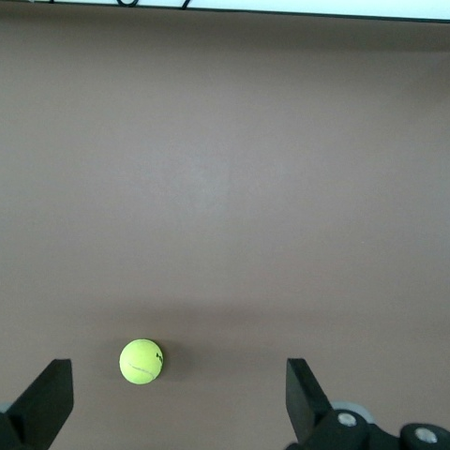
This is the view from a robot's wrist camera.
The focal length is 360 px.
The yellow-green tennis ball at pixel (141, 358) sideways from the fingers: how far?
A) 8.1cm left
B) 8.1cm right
A
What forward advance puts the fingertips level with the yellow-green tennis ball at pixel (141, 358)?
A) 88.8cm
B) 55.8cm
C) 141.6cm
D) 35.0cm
D
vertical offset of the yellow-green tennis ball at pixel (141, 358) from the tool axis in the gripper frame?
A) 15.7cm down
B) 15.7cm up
A
